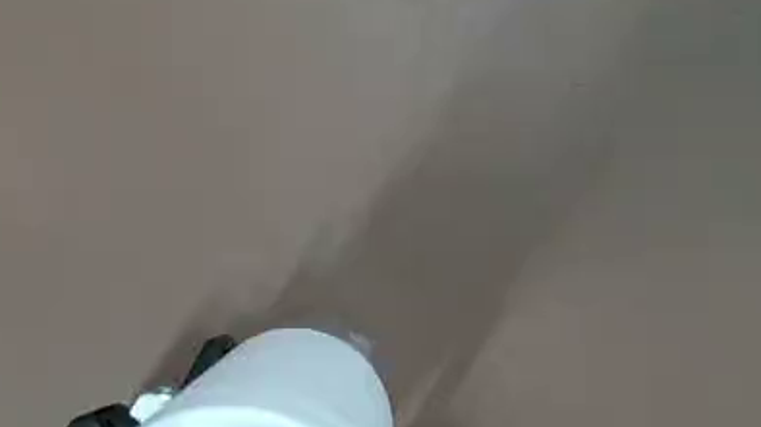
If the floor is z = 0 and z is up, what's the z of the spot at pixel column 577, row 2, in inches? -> 0.0 inches.
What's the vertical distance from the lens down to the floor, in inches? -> 11.7 inches.
